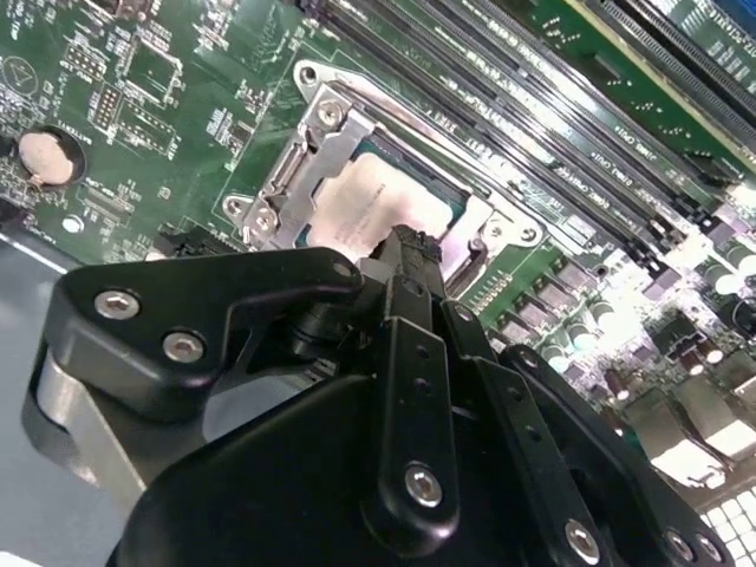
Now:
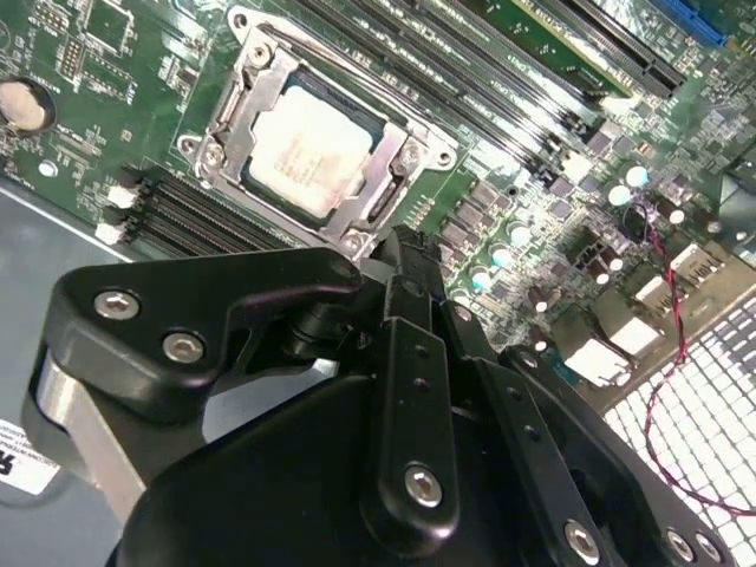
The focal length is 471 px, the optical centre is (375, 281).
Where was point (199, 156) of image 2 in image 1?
[247, 220]
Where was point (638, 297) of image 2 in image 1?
[737, 391]
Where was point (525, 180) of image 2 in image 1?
[617, 259]
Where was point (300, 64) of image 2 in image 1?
[376, 127]
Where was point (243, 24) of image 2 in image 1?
[310, 78]
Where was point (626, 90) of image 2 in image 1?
out of view
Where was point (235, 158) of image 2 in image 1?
[291, 226]
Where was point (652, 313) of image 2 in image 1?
[747, 407]
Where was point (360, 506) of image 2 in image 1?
on the gripper
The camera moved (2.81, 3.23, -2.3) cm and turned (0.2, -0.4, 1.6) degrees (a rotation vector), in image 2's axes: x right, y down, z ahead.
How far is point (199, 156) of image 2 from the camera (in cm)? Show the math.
In image 1: (247, 220)
Lens distortion: small
With the camera's turn undone = (247, 220) rotated by (-0.2, 0.4, -1.6) degrees = (249, 225)
Parallax in y = 225 − 156 = 69 px
Pixels from centre = 225 − 281 = -56 px
Depth = (focal length × move down − pixels from centre × move ahead) / parallax = (471 × 3.23 − (-56) × (-2.3)) / 69 = (1521.33 − 128.8) / 69 = 1392.53 / 69 = 20.2 cm
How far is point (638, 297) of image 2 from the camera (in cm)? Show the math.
In image 1: (737, 391)
Lens distortion: small
With the camera's turn undone = (737, 391) rotated by (-0.2, 0.4, -1.6) degrees = (746, 383)
Parallax in x = 746 − 638 = 108 px
Pixels from centre = 746 − 375 = 371 px
Depth = (focal length × move right − pixels from centre × move ahead) / parallax = (471 × 2.81 − 371 × (-2.3)) / 108 = (1323.51 − (-853.3)) / 108 = 2176.81 / 108 = 20.2 cm
